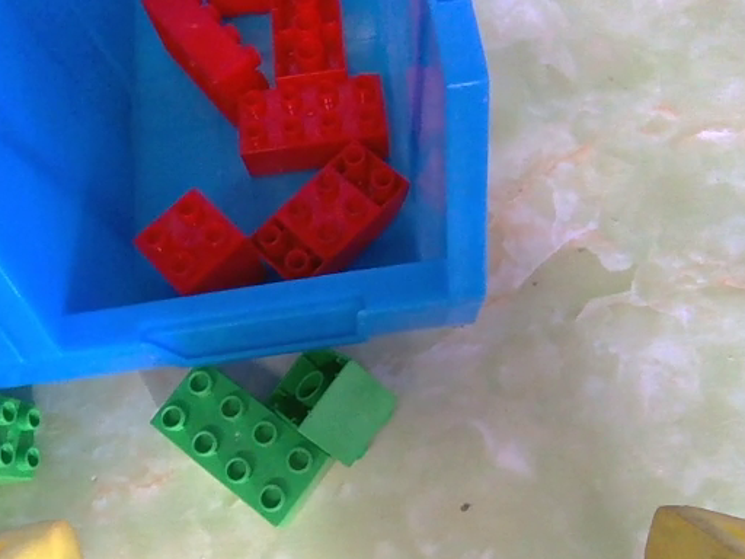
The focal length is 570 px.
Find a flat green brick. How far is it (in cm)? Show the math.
Location: (239, 443)
Edges: (176, 390), (307, 495)
Apparent size = sqrt((307 - 176)**2 + (495 - 390)**2) = 168 px
True size ~ 6.4 cm
Distance from the camera = focal length * true size / apparent size = 570 * 6.4 / 168 = 21.7 cm
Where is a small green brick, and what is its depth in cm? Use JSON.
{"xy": [341, 405], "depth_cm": 20.3}
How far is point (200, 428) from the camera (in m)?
0.21
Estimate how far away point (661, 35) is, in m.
0.27
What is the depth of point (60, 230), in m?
0.20
